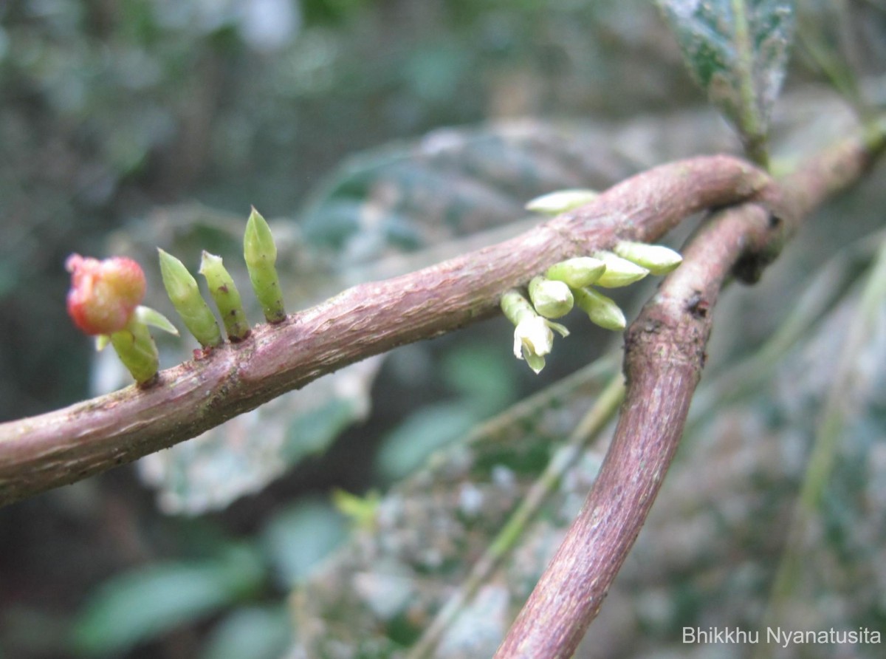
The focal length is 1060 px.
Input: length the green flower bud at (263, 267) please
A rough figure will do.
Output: That's around 10 mm.
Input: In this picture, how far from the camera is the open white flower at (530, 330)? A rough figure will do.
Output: Approximately 94 mm.
